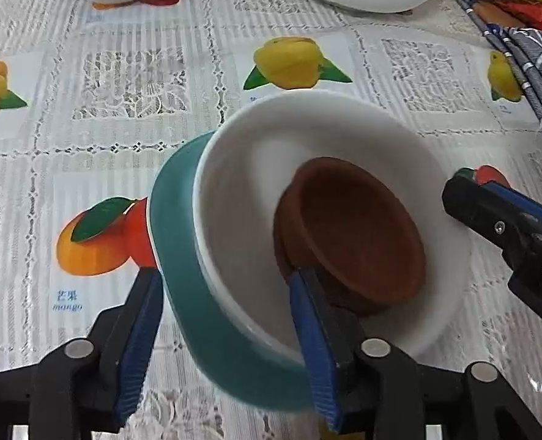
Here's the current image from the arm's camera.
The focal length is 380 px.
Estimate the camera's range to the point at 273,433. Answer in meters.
0.173 m
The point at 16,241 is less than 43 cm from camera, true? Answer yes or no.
yes
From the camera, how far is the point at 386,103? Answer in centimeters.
27.4 cm
